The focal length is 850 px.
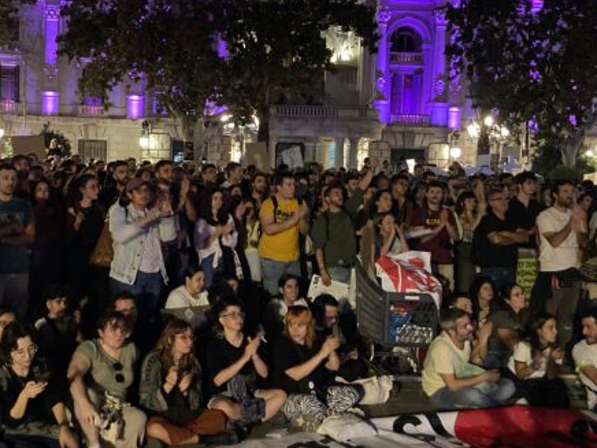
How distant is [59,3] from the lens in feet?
140

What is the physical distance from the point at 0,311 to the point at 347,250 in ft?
14.1

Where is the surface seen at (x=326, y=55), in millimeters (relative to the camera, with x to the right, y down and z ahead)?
(902, -5461, 27731)

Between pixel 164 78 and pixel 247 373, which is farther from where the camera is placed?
pixel 164 78

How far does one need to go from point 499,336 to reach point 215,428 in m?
3.45

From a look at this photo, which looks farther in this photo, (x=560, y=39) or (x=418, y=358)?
(x=560, y=39)

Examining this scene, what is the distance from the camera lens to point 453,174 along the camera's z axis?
17827mm

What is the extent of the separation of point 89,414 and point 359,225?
5.23m

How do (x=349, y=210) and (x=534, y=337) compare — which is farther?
(x=349, y=210)

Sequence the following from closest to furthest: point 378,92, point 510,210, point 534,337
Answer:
1. point 534,337
2. point 510,210
3. point 378,92

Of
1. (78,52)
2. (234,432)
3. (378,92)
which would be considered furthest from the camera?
(378,92)

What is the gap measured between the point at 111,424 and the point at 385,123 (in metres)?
38.1

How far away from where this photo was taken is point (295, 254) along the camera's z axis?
9450 mm

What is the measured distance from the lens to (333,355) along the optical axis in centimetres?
771

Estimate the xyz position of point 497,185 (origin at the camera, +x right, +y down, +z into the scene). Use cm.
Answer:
(258, -50, 1126)

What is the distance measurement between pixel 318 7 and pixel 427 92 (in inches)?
716

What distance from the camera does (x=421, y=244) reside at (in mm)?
10118

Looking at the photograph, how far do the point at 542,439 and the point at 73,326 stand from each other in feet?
12.8

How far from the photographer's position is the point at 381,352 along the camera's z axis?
8.76 meters

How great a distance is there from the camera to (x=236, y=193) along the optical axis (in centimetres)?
1073

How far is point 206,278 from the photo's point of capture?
9.28 m

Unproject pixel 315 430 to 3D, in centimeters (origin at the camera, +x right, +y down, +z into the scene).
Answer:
(13, 166, 690)

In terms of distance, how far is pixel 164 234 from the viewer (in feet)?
28.8
